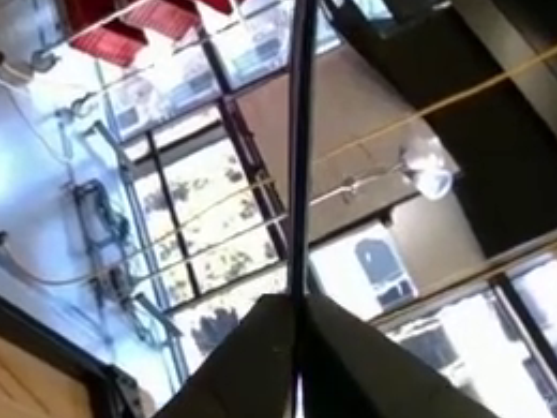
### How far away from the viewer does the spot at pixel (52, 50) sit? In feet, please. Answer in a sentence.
In this image, the depth of the spot at pixel (52, 50) is roughly 11.1 ft.

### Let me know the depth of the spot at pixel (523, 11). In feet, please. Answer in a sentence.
Relative to the camera, the spot at pixel (523, 11) sits at a depth of 11.6 ft.

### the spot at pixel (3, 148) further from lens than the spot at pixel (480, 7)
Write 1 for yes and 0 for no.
0

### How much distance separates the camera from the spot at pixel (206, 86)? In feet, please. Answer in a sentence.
Along the camera's viewing axis, the spot at pixel (206, 86) is 13.0 ft out.

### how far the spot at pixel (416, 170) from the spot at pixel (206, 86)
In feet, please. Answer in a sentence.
A string stretched from the spot at pixel (416, 170) to the spot at pixel (206, 86) would measure 4.5 ft.

